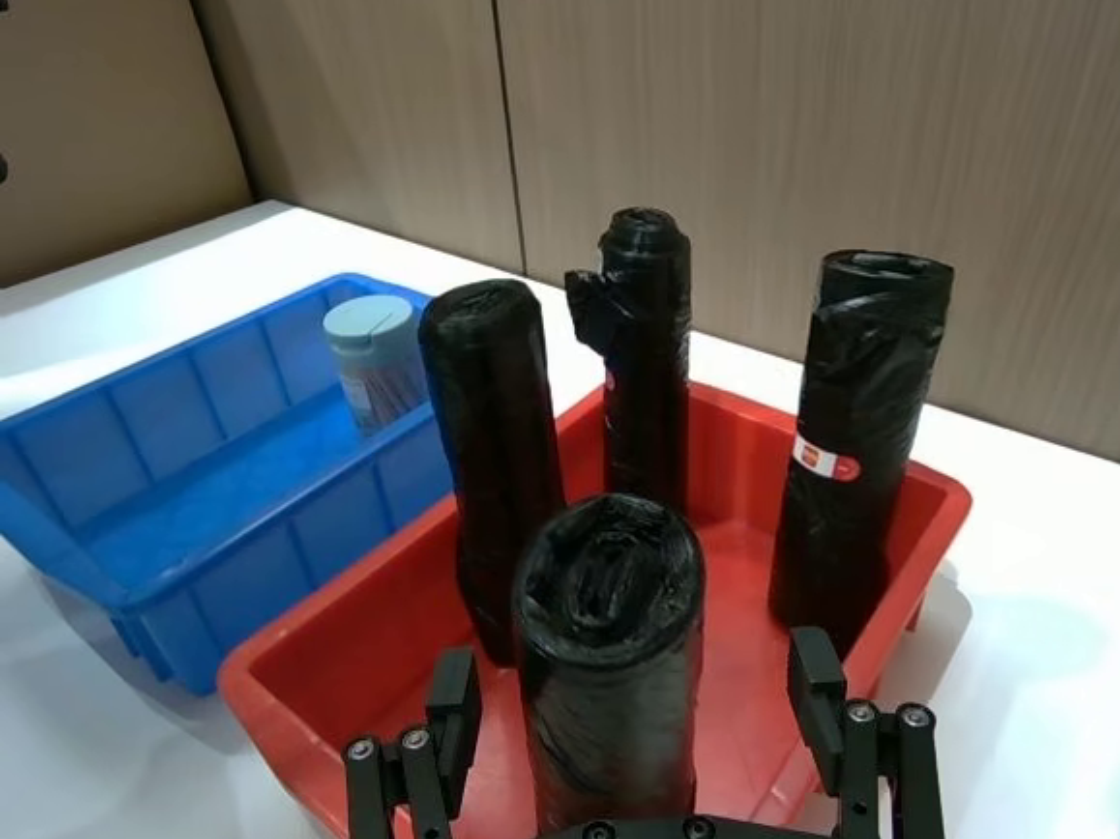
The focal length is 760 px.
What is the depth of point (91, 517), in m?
0.413
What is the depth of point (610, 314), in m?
0.317
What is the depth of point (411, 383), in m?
0.435
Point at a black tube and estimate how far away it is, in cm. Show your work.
Pixel: (610, 635)
Endpoints: (518, 666), (700, 654)
Span in the image = √((700 - 518)² + (666 - 654)²) = 182 px
Real span ≈ 3.6 cm
Depth = focal length × real span / span in the image = 760 × 3.6 / 182 = 15.0 cm
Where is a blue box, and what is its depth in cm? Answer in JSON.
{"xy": [117, 480], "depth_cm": 41.8}
